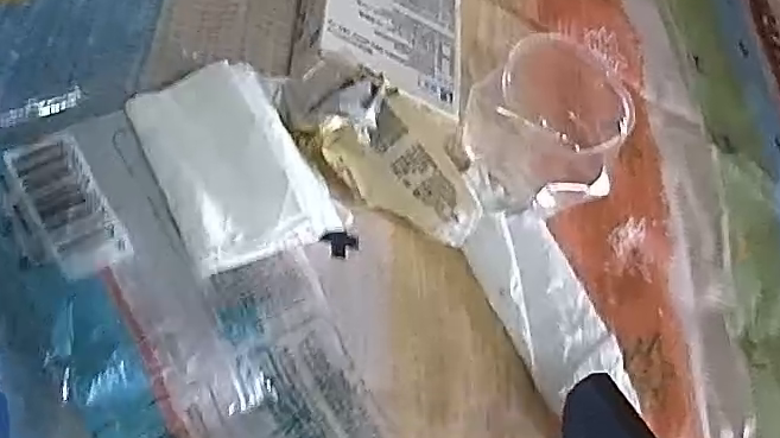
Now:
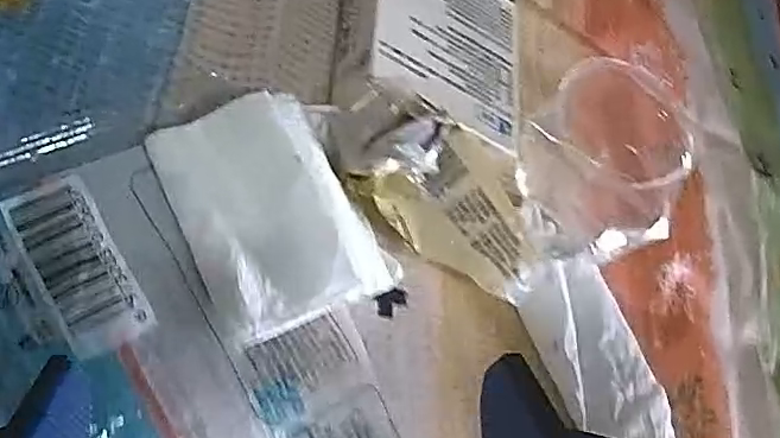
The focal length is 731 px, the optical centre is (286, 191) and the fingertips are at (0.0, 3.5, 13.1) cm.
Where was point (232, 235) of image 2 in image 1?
[198, 181]
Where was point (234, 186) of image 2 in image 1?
[199, 141]
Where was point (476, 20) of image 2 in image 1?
[420, 4]
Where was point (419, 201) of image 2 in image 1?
[364, 155]
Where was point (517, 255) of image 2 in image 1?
[455, 203]
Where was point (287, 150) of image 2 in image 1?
[244, 110]
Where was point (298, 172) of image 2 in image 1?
[253, 129]
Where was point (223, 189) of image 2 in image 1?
[190, 143]
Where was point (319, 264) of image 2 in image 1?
[272, 205]
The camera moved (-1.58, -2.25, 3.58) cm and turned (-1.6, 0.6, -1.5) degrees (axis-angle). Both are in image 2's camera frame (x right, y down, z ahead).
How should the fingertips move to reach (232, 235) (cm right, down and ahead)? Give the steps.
In image 1: (198, 181)
Lens distortion: small
With the camera's turn undone = (198, 181) rotated by (1.6, -0.6, 1.5) degrees = (191, 158)
Shift in y = 158 - 235 = -77 px
Pixels from centre = 158 - 191 = -33 px
Depth = (focal length · move down - pixels from centre · move ahead) / shift = (731 · (-2.25) - (-33) · 3.58) / (-77) = (-1644.75 - (-118.14)) / (-77) = -1526.61 / (-77) = 19.8 cm
Right of the camera = (x - centre x) · depth / focal length = (232 - 286) · 19.8 / 731 = -1.5 cm
Down from the camera = (y - centre y) · depth / focal length = (235 - 191) · 19.8 / 731 = 1.2 cm
From the fingertips = (right, down, depth) - fingertips = (-1.5, 1.2, 19.8) - (0.0, 3.5, 13.1) = (-1.5, -2.3, 6.7) cm
Would closing now pinch that exact spot? no
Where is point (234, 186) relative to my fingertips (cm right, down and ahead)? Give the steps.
In image 1: (199, 141)
Lens distortion: small
With the camera's turn undone = (199, 141) rotated by (1.6, -0.6, 1.5) degrees = (193, 118)
Shift in y = 118 - 186 = -68 px
Pixels from centre = 118 - 191 = -73 px
Depth = (focal length · move down - pixels from centre · move ahead) / shift = (731 · (-2.25) - (-73) · 3.58) / (-68) = (-1644.75 - (-261.34)) / (-68) = -1383.41 / (-68) = 20.3 cm
Right of the camera = (x - centre x) · depth / focal length = (234 - 286) · 20.3 / 731 = -1.4 cm
Down from the camera = (y - centre y) · depth / focal length = (186 - 191) · 20.3 / 731 = -0.1 cm
From the fingertips = (right, down, depth) - fingertips = (-1.4, -0.1, 20.3) - (0.0, 3.5, 13.1) = (-1.4, -3.6, 7.2) cm
Would closing now pinch that exact spot? no
